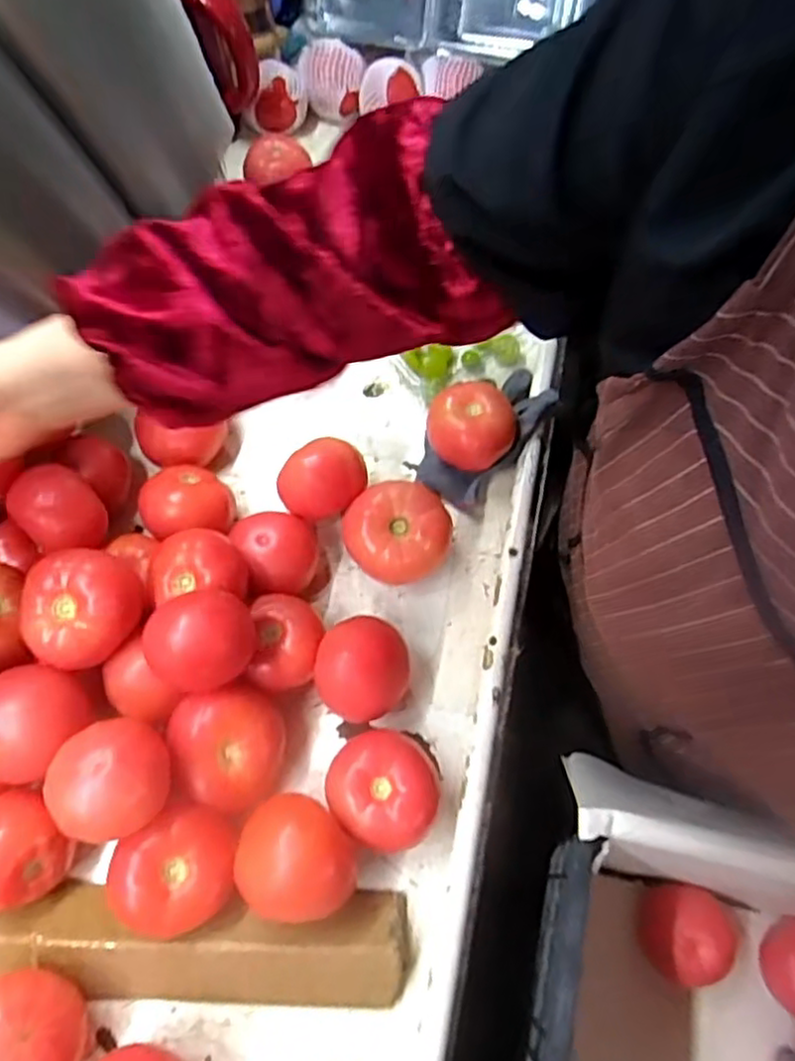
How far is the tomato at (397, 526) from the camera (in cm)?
60.8
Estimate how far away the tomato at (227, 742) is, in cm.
51.6
